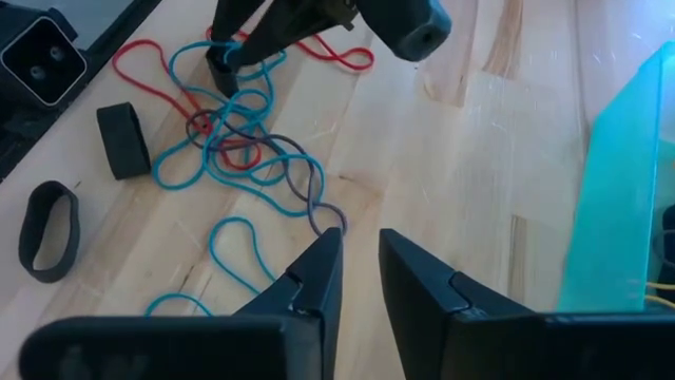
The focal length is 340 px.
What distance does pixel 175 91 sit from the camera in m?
0.253

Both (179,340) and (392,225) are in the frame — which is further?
(392,225)

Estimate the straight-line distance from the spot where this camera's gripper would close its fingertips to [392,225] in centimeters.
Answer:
11.5

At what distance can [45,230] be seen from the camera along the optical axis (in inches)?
7.85

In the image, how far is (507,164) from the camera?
0.825ft

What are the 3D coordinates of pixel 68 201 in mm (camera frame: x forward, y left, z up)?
(208, 164, -8)

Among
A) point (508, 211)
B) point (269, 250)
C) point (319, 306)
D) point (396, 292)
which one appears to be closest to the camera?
point (319, 306)

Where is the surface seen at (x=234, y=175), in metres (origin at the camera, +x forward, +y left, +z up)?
(0.226, 0.066, 0.008)

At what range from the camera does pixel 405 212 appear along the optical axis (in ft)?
0.743

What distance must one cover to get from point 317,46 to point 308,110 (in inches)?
2.67

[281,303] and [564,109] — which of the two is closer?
[281,303]

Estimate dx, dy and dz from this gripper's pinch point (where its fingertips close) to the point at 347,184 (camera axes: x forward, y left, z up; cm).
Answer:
(12.3, 0.3, 2.1)

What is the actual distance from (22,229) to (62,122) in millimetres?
85

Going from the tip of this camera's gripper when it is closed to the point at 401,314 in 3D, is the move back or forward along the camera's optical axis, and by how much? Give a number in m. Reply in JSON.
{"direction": "back", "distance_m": 0.023}

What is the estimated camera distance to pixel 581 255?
0.205 metres

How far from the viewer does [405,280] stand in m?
0.082

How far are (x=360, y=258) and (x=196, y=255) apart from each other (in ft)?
0.317

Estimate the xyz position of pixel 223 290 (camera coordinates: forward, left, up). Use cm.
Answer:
(19.3, 6.3, -5.8)

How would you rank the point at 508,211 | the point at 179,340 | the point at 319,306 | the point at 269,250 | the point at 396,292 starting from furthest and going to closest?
the point at 508,211
the point at 269,250
the point at 396,292
the point at 319,306
the point at 179,340

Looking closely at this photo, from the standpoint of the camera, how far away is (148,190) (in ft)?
0.710

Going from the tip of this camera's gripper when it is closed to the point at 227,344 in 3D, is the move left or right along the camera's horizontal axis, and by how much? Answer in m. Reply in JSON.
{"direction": "left", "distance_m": 0.021}

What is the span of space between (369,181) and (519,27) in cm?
23.1

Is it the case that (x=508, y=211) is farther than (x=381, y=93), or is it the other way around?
(x=381, y=93)

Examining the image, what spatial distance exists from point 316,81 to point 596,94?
241mm

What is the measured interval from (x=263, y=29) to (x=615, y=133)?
9.60 inches

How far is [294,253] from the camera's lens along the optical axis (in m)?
0.207

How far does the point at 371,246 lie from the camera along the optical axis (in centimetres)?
21.4
